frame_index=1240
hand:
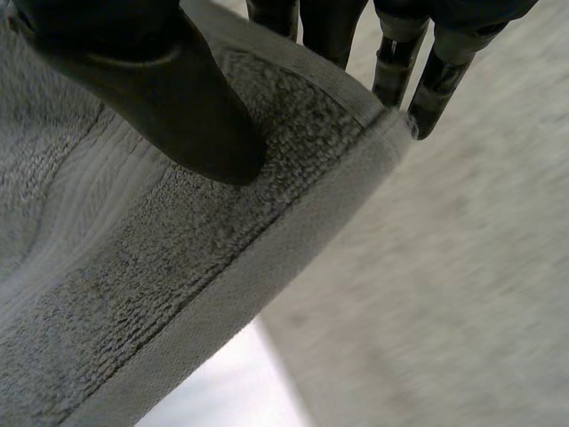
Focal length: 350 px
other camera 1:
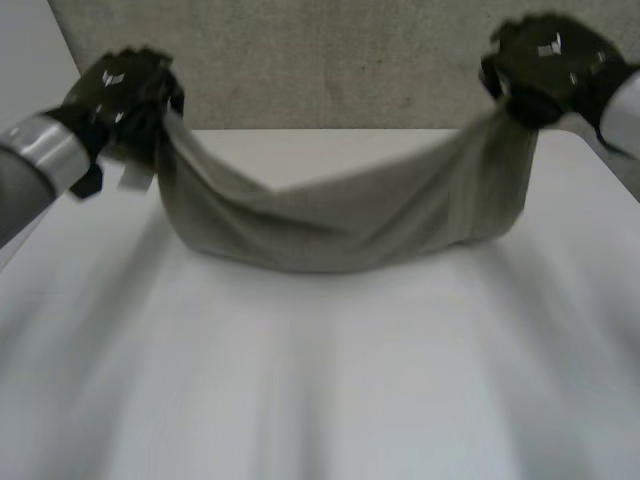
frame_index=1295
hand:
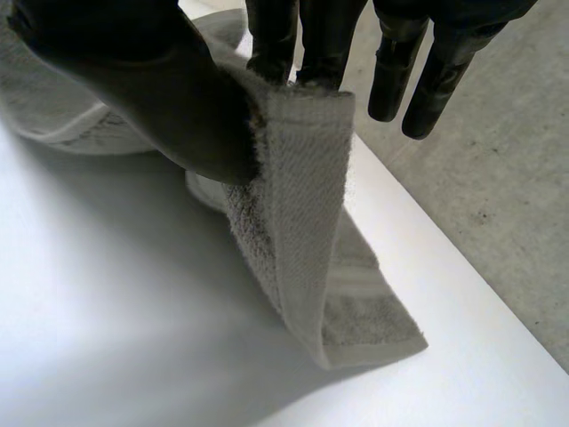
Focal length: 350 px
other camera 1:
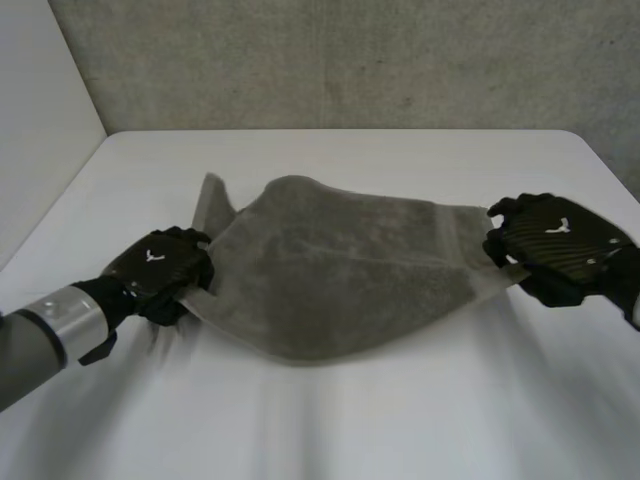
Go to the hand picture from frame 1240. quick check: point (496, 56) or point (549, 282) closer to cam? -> Pretty sure it's point (549, 282).
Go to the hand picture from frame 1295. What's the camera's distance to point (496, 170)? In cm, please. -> 62 cm, roughly.
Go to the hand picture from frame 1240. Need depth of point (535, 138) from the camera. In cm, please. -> 49 cm from the camera.
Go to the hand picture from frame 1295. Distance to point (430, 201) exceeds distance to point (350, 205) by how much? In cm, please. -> Around 10 cm deeper.
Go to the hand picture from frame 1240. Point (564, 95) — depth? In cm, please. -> About 48 cm.
